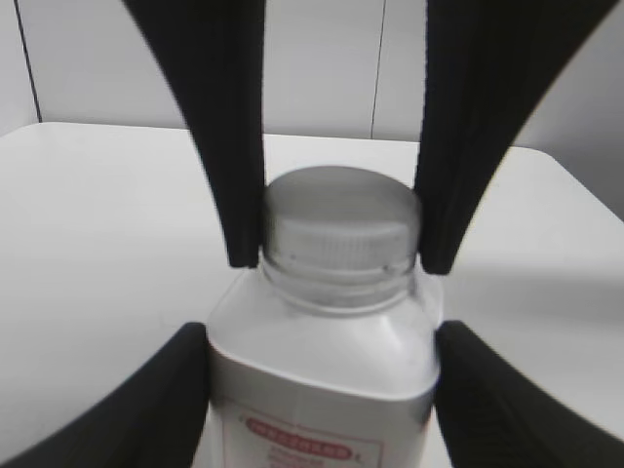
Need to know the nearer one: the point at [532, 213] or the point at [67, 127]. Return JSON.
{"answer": "point at [532, 213]"}

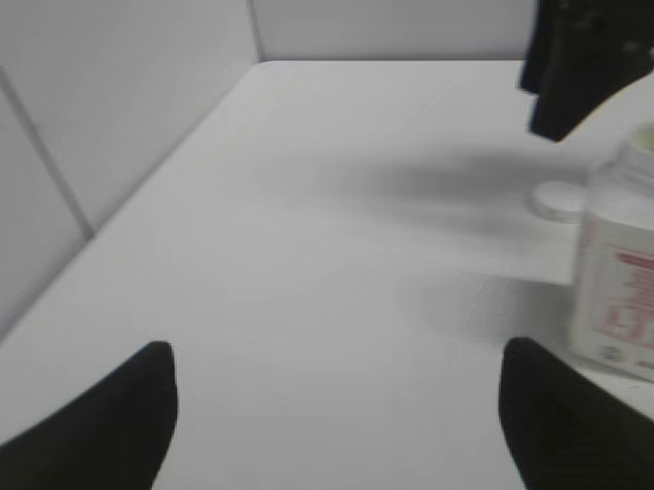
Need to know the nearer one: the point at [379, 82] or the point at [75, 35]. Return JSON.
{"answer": "point at [75, 35]"}

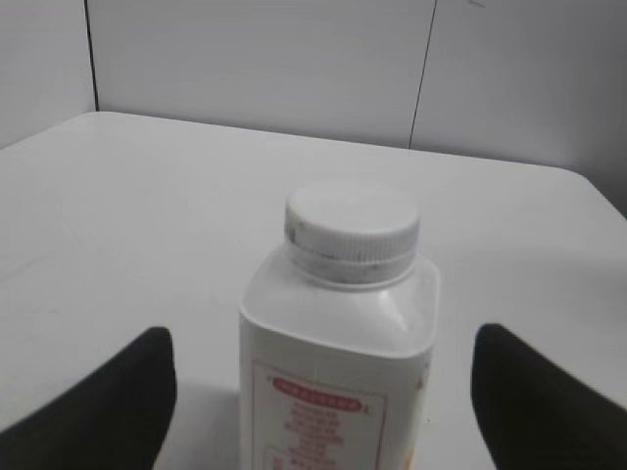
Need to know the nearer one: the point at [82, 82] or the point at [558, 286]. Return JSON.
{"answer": "point at [558, 286]"}

